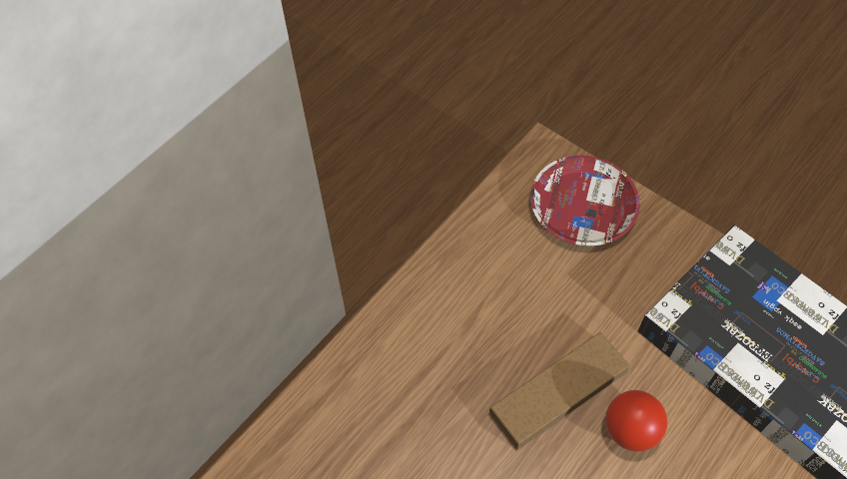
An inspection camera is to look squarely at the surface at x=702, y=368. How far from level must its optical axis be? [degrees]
approximately 1°
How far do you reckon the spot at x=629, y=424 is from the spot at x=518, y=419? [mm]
approximately 78 mm
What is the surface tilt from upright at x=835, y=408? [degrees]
approximately 90°
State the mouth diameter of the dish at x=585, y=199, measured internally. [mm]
approximately 85 mm
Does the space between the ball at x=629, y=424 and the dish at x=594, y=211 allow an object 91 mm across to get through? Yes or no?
yes
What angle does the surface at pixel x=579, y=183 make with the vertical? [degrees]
approximately 90°
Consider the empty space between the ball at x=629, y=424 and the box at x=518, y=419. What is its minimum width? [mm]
approximately 15 mm
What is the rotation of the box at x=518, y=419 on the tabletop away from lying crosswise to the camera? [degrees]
approximately 35°
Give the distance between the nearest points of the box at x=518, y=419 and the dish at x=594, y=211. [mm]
approximately 76 mm
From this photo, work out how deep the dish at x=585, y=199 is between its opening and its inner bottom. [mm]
approximately 10 mm
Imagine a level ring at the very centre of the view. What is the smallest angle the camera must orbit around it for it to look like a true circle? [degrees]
approximately 31°
